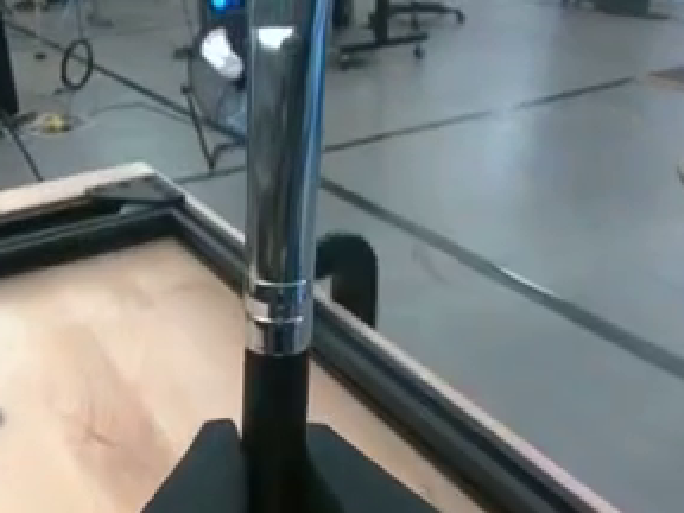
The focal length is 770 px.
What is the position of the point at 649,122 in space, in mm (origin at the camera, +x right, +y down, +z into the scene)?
(1263, -554, 3593)

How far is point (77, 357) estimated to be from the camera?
0.41m

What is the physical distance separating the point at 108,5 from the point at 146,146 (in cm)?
276.5

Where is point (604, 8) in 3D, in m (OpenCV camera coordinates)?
(1.596, -1.541, 5.346)

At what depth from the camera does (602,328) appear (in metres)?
2.09

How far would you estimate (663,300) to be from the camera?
7.366ft

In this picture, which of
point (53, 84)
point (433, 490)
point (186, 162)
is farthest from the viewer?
point (53, 84)

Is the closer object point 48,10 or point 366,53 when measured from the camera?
point 366,53

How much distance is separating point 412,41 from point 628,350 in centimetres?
322.4

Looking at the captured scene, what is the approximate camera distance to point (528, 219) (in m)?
2.71

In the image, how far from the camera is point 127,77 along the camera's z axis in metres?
4.29

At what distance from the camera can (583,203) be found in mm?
2825

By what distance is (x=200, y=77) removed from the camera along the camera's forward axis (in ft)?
10.73

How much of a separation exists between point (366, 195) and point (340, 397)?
2530 mm

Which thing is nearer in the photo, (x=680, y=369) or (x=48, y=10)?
(x=680, y=369)

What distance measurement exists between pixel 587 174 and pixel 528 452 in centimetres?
288.8

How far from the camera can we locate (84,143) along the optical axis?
3.38m

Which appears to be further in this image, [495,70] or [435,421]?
[495,70]

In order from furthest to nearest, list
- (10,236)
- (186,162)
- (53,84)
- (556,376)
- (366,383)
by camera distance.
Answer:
(53,84), (186,162), (556,376), (10,236), (366,383)

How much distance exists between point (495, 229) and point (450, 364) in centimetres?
82.7

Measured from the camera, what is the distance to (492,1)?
5.61 metres

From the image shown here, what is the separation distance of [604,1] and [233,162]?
10.223 ft

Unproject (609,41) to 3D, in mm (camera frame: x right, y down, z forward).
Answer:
(1472, -1206, 4831)
